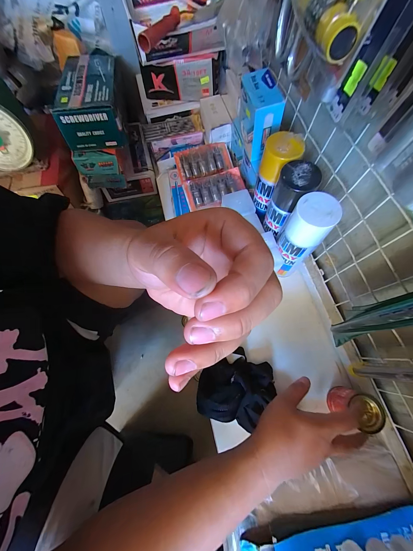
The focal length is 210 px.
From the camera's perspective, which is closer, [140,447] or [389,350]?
[389,350]

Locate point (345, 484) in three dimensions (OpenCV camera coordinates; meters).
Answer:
(0.209, 0.314, 0.317)

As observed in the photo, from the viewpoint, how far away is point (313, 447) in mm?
259

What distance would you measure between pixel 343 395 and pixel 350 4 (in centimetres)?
46.4

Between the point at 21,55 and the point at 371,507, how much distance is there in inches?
48.93

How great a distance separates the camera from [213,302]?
8.9 centimetres

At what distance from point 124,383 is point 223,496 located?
599 millimetres

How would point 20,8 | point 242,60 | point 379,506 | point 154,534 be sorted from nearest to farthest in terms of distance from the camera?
point 154,534 < point 379,506 < point 242,60 < point 20,8

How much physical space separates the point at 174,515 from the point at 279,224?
1.426ft

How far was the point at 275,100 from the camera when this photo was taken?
0.36m

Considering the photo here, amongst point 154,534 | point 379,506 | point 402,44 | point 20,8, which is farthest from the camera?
point 20,8

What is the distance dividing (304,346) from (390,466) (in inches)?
8.10

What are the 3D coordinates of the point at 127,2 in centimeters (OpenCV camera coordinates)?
(-19.3, -66.9, 51.6)

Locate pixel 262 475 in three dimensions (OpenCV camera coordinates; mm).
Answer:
(63, 224, 236)

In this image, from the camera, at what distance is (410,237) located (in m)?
0.28

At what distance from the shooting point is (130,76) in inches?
24.68

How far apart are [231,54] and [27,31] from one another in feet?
1.94

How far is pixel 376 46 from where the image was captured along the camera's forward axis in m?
0.17

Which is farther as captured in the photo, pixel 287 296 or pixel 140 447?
pixel 140 447

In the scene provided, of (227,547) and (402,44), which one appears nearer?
(402,44)

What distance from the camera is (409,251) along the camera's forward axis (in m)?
0.29

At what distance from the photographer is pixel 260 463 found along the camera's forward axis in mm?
239

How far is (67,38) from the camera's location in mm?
557
